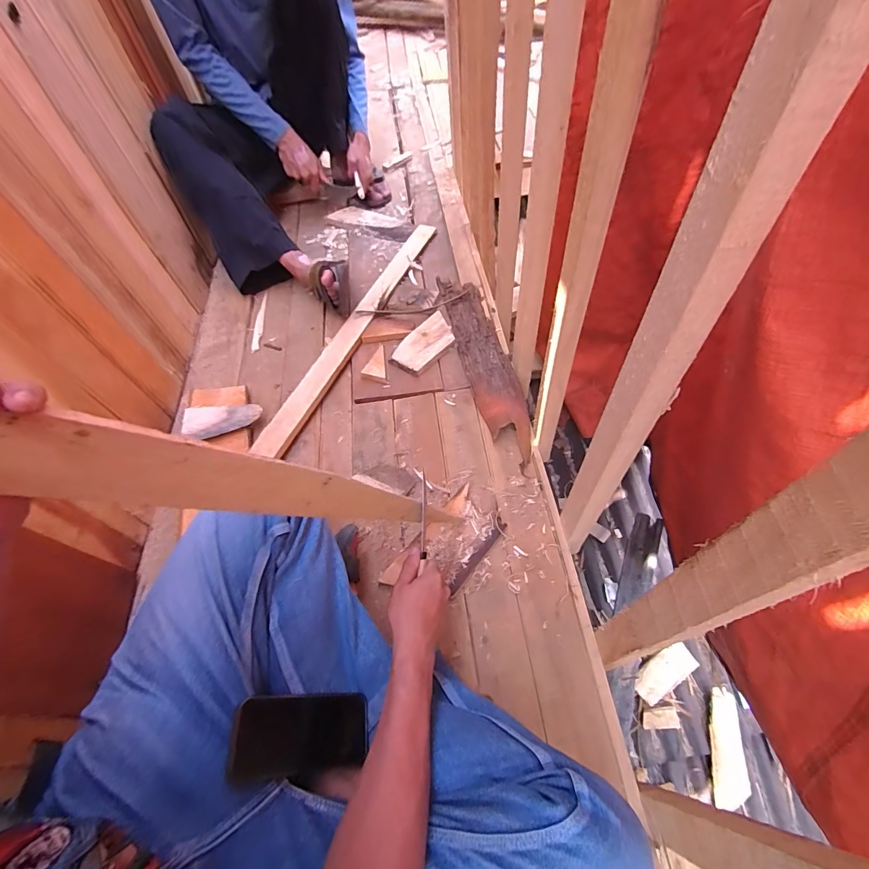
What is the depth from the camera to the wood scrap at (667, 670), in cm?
111.5
